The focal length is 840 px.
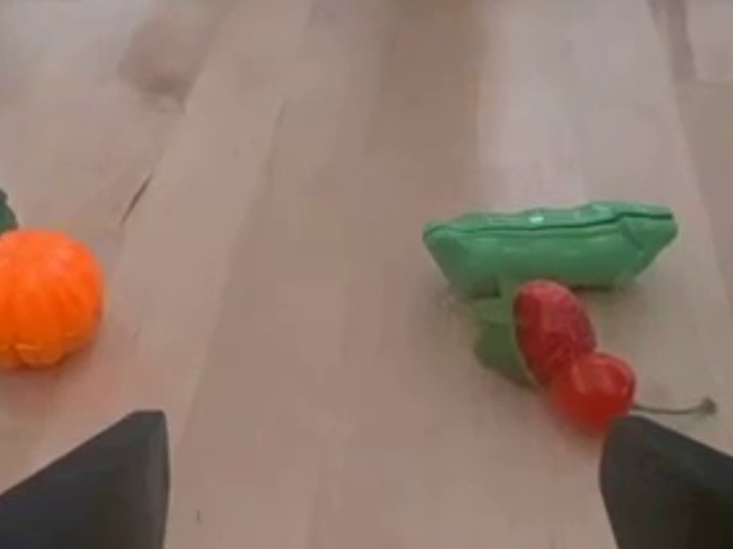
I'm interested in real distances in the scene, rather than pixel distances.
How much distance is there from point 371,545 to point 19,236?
0.163 m

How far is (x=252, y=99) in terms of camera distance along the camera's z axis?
43.4cm

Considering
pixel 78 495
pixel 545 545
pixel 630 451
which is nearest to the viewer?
pixel 78 495

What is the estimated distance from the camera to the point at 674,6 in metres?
0.508

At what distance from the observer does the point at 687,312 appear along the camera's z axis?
326 mm

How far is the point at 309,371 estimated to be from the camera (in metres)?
0.300

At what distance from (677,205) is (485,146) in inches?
3.48

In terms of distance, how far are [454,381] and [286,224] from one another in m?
0.107

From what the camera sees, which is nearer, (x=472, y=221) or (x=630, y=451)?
(x=630, y=451)

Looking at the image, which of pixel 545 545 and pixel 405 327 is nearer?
pixel 545 545

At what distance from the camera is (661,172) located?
0.391 metres

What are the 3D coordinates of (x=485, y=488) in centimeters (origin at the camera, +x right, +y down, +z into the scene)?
(3.7, 6.8, 26.6)

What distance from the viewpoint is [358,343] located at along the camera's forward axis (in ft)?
1.018

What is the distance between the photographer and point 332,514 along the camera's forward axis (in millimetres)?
258

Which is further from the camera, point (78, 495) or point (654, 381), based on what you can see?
point (654, 381)

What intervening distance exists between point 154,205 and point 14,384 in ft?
0.355

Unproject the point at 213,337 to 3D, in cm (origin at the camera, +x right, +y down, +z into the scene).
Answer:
(-5.7, 2.4, 31.1)

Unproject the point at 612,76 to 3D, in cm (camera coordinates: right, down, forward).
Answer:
(12.5, -10.1, 45.2)

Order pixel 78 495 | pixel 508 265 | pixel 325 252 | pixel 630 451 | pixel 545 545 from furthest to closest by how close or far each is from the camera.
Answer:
pixel 325 252, pixel 508 265, pixel 545 545, pixel 630 451, pixel 78 495

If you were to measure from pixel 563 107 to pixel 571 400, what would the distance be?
0.198 metres

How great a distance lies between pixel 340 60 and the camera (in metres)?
0.463

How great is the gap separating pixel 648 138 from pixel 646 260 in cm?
11.0

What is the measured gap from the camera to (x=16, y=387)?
29.1 cm
